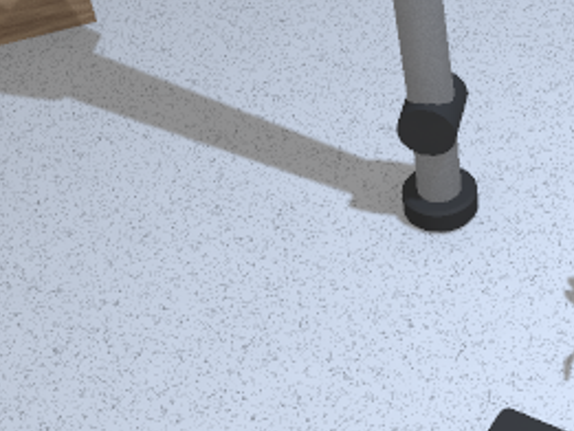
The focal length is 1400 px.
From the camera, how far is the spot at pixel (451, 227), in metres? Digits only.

1.65

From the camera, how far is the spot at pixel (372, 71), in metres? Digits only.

1.89

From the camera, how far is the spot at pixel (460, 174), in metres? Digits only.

1.67

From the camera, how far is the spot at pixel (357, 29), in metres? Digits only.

1.96

